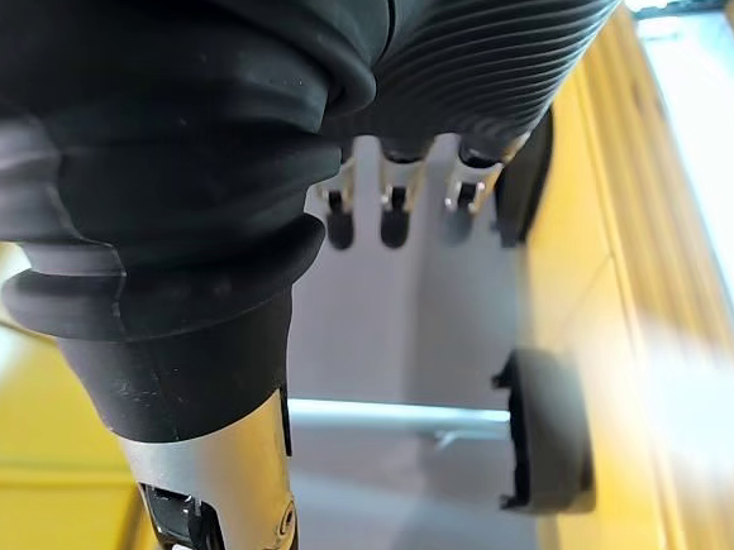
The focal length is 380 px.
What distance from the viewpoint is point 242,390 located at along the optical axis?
0.075m

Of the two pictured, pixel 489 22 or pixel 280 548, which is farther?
pixel 280 548

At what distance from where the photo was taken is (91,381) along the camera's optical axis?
65 mm

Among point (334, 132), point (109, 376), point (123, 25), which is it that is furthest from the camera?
point (334, 132)

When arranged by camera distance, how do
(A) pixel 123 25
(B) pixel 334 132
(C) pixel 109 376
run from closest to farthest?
1. (A) pixel 123 25
2. (C) pixel 109 376
3. (B) pixel 334 132

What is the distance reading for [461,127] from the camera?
9.9 cm

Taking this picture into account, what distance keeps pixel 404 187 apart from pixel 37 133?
132 mm

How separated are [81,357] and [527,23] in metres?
0.096

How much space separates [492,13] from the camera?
6.6 cm

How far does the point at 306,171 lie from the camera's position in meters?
0.063

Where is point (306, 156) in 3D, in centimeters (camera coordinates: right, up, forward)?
(-1.0, 1.9, 6.2)

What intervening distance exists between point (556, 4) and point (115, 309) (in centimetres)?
8.6

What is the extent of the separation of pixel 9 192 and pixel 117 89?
2.1cm

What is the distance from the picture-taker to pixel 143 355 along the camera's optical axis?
0.061 meters

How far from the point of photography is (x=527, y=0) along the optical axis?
0.066 meters

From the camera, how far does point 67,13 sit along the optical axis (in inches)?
1.44

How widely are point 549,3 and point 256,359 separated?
82 millimetres

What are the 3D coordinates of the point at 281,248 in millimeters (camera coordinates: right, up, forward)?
(-14, 4, 64)

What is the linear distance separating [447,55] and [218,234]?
5.5 cm

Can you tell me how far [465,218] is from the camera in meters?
0.190

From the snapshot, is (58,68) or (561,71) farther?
(561,71)

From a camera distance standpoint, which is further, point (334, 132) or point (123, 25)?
point (334, 132)

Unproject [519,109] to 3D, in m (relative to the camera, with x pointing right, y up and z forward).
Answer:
(0.036, 0.039, 0.093)
